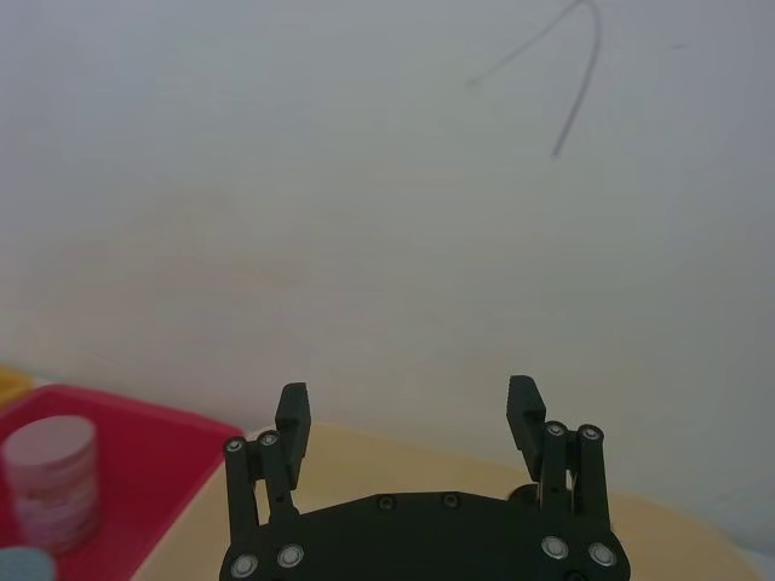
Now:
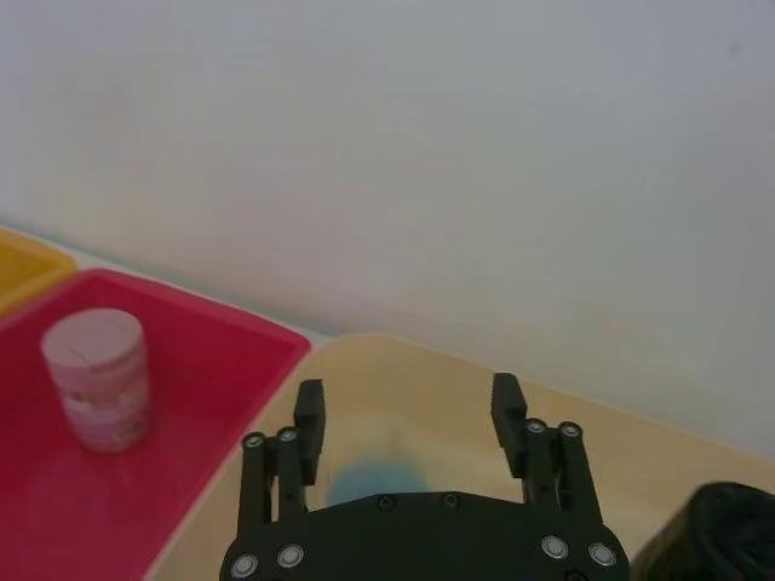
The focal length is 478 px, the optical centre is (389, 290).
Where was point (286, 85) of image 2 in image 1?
[223, 224]
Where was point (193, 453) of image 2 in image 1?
[136, 547]
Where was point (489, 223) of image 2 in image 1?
[393, 322]
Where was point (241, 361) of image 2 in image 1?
[184, 456]
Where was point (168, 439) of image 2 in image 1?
[113, 537]
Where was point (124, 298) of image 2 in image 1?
[77, 408]
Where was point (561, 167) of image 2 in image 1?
[440, 275]
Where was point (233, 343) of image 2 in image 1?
[176, 440]
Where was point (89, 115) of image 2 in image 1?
[52, 254]
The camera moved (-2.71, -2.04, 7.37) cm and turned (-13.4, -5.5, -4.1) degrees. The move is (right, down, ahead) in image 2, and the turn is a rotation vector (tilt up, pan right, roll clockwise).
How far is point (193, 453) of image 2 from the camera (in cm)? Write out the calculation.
In image 1: (136, 547)
Lens distortion: small
Corrected for the turn = (136, 547) rotated by (13.4, 5.5, 4.1) degrees = (199, 395)
Shift in y = 395 − 453 = -58 px
Pixels from centre = 395 − 290 = 105 px
Depth = (focal length × move down − pixels from centre × move ahead) / shift = (478 × (-2.04) − 105 × 7.37) / (-58) = (-975.12 − 773.85) / (-58) = -1748.97 / (-58) = 30.2 cm
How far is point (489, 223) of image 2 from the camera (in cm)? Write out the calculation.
In image 1: (393, 322)
Lens distortion: small
Corrected for the turn = (393, 322) rotated by (13.4, 5.5, 4.1) degrees = (441, 211)
Shift in x = 441 − 489 = -48 px
Pixels from centre = 441 − 389 = 52 px
Depth = (focal length × move right − pixels from centre × move ahead) / shift = (478 × (-2.71) − 52 × 7.37) / (-48) = (-1295.38 − 383.24) / (-48) = -1678.62 / (-48) = 35.0 cm
